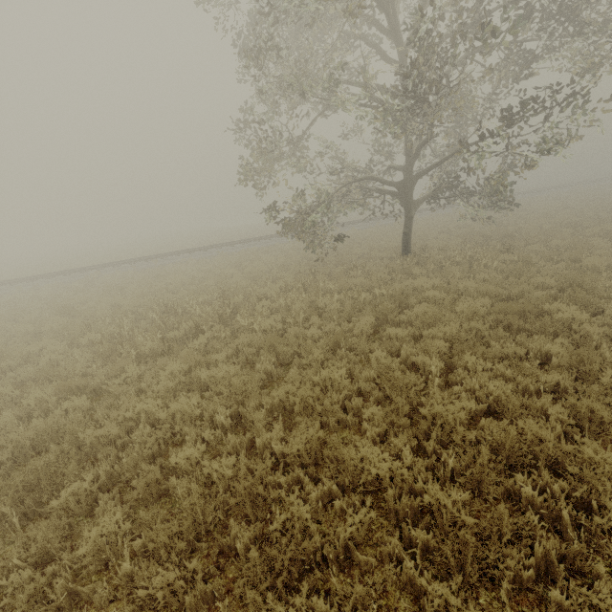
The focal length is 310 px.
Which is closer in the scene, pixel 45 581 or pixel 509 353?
pixel 45 581

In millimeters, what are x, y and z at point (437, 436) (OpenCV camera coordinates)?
(1977, 1963, 4602)

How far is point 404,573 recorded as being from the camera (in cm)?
297

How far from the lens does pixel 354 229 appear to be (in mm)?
26766

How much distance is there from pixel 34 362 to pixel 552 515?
469 inches

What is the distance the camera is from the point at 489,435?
4188mm

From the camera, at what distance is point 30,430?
5.29 meters

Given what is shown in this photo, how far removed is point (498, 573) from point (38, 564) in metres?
5.03

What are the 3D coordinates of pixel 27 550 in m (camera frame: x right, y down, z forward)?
(-3.55, 3.12, 3.90)

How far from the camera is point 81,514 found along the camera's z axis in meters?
4.25

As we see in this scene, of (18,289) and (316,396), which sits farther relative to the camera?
(18,289)

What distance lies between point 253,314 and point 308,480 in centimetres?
679

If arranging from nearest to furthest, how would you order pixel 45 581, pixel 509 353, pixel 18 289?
pixel 45 581 → pixel 509 353 → pixel 18 289

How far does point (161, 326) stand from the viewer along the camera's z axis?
9695 mm

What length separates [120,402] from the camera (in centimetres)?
621

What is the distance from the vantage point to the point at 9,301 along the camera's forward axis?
1573 centimetres

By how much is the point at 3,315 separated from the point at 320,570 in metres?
17.0

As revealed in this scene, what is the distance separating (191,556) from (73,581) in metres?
1.23

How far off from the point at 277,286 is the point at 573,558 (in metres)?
10.6

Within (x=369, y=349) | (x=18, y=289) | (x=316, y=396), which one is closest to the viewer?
(x=316, y=396)

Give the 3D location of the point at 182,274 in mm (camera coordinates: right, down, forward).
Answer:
(-7272, -1825, 17969)

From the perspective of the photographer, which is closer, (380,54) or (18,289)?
(380,54)

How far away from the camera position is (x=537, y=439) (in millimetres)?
3896
